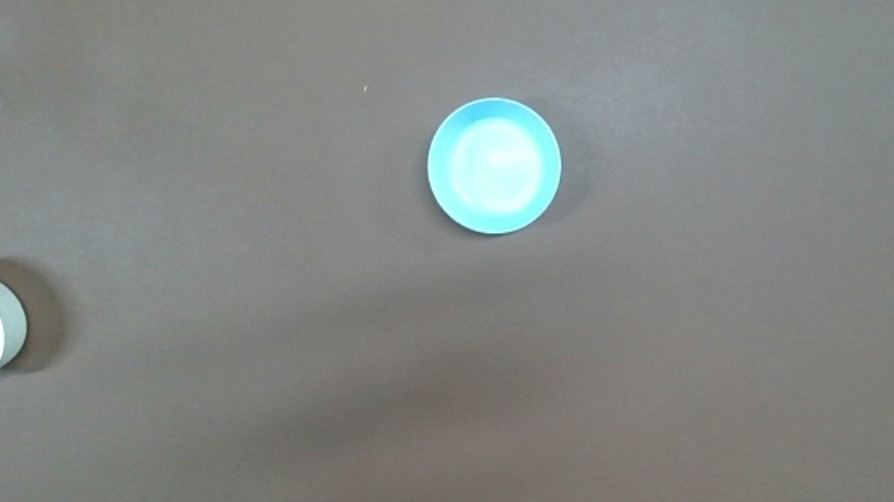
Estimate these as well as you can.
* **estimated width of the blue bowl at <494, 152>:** 12.2 centimeters
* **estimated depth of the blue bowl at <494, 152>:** 59.1 centimeters
